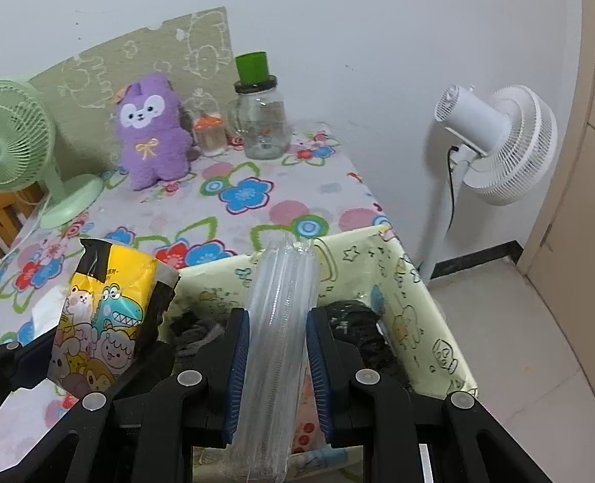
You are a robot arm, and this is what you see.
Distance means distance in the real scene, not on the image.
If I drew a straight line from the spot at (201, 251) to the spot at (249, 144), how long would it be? 232 millimeters.
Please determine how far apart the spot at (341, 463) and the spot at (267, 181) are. 421 millimeters.
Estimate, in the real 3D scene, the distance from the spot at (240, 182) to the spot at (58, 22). 527 millimeters.
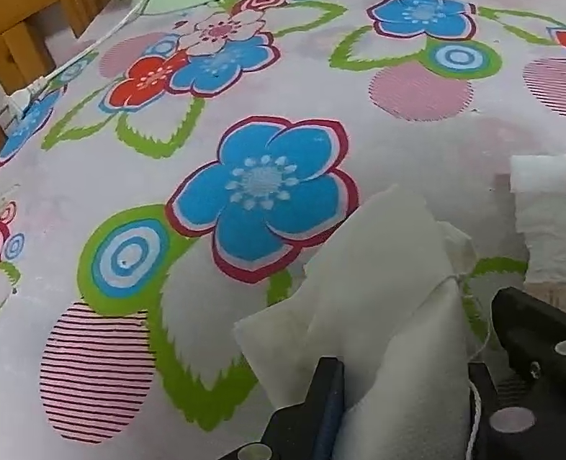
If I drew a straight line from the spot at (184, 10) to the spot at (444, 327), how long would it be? 370 millimeters.
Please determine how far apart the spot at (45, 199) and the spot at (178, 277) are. 118 millimeters.
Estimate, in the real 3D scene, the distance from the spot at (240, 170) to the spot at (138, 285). 68 millimeters.
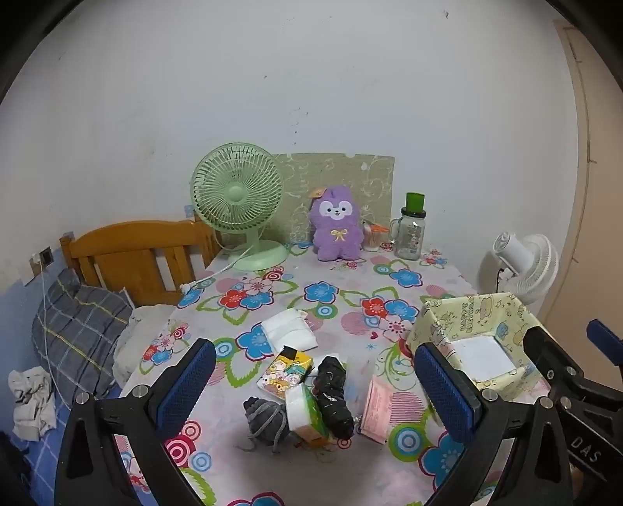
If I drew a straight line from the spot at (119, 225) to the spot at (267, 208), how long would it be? 651 millimeters.
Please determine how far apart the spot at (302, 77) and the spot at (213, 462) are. 859 millimeters.
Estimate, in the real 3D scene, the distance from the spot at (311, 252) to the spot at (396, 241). 250 millimeters.
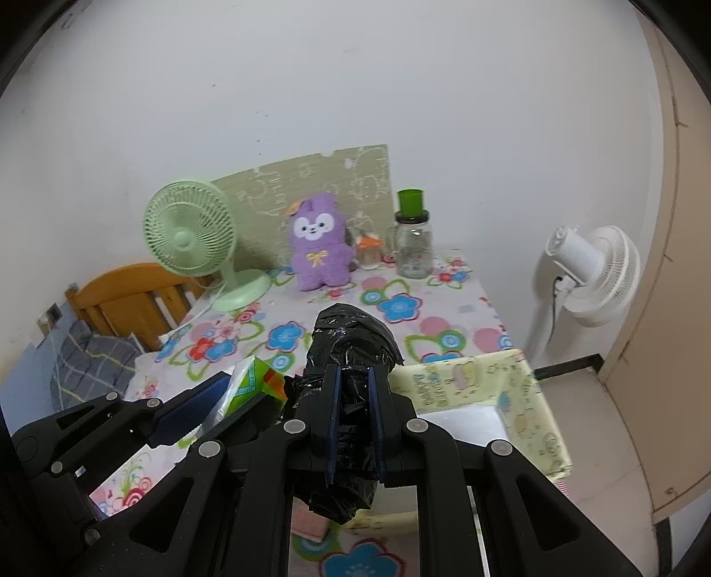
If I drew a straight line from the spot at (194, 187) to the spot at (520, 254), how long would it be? 831 millimeters.
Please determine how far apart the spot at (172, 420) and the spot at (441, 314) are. 452 millimeters.
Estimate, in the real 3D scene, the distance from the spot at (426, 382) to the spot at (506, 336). 224 millimeters.
